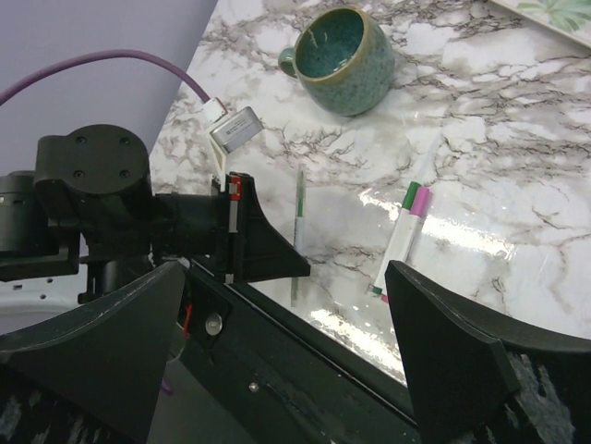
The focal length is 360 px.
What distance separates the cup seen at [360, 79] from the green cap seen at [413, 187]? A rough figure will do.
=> 5 in
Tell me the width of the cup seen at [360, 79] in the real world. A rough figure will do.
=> 5 in
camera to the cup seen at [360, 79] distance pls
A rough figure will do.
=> 15 in
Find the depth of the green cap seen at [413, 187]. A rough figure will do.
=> 15 in
